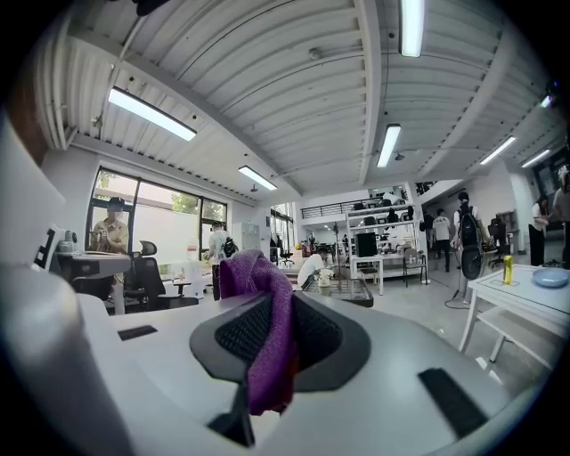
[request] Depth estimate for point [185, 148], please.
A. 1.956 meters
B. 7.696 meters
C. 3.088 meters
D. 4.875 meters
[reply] A
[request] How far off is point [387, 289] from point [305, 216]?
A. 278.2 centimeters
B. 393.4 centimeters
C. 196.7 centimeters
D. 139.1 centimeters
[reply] B
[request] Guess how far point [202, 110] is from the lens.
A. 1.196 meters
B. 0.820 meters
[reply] A
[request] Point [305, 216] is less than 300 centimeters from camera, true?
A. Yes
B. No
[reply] B
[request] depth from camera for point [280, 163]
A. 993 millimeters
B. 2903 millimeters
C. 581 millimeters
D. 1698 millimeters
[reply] B
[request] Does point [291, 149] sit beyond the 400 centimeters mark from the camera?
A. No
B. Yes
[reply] A
